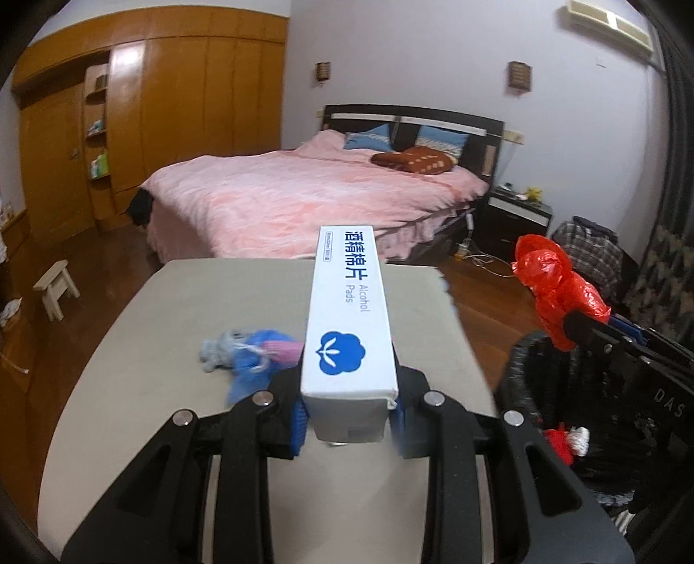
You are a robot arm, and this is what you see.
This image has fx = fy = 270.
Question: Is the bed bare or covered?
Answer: Covered with a pink bedspread

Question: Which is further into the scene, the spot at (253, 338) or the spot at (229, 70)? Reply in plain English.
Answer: The spot at (229, 70) is further.

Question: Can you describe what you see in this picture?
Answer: A black gripper holds a white and blue box of alcohol pads above a beige tabletop, with a black-lined bin to the right and a bedroom with a pink-covered bed and wooden wardrobe behind.

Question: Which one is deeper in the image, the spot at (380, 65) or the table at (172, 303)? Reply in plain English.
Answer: I think the spot at (380, 65).

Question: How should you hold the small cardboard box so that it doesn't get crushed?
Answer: Grip its sides gently

